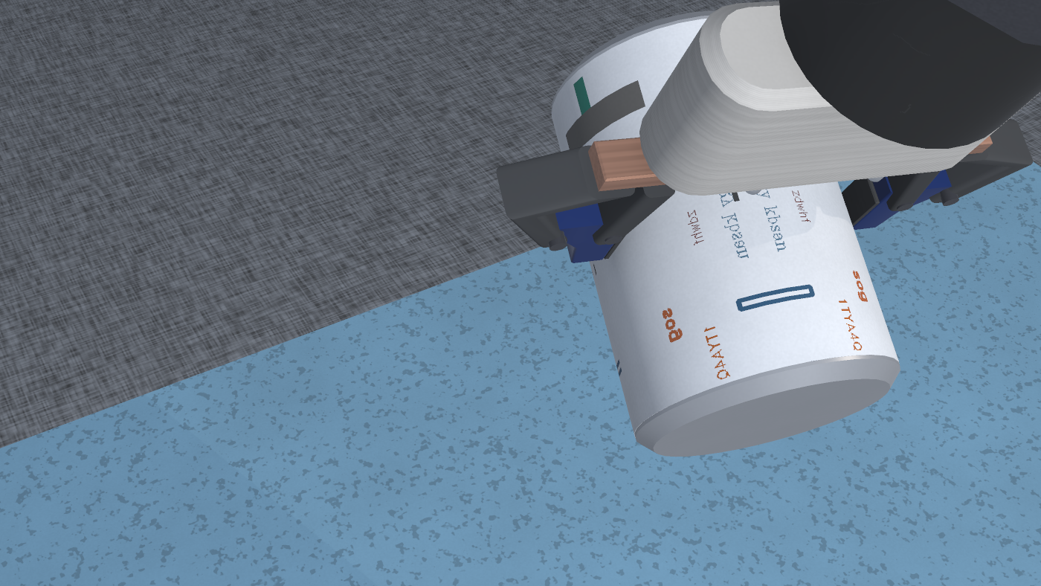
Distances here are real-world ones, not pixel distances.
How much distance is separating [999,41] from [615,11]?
2.14 meters

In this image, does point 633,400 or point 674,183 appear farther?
point 633,400

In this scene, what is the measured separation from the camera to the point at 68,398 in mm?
1542

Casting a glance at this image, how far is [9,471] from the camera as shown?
1.495 feet

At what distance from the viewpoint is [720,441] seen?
0.35 meters

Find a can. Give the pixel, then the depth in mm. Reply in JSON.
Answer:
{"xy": [725, 283], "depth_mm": 312}

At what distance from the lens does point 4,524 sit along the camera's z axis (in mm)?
438

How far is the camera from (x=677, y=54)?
1.093ft

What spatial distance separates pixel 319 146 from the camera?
1957 mm

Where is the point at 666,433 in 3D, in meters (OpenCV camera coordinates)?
(0.038, 0.037, 0.323)

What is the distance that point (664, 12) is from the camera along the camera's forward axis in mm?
2301

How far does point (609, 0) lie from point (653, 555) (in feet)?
6.59

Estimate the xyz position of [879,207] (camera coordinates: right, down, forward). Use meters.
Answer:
(0.101, -0.024, 0.345)

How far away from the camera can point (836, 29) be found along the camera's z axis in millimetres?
236

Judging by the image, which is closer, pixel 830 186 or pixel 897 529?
pixel 830 186

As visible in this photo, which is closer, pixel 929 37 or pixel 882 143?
pixel 929 37

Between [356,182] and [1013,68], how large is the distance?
170.6cm

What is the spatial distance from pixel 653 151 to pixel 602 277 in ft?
0.22
